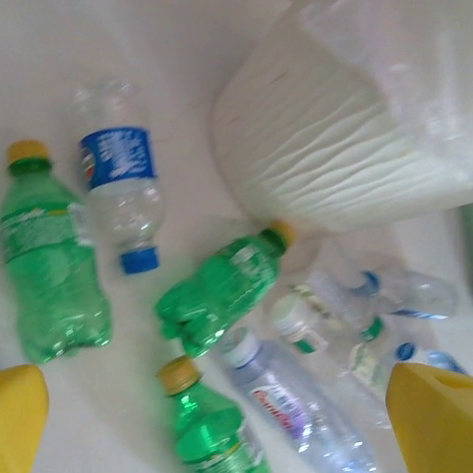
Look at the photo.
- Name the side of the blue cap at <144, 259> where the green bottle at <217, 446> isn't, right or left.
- left
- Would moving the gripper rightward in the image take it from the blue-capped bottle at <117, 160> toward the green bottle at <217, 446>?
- yes
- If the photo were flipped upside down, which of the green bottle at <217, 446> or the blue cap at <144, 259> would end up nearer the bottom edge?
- the blue cap
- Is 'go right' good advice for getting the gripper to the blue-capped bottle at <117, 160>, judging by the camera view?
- no
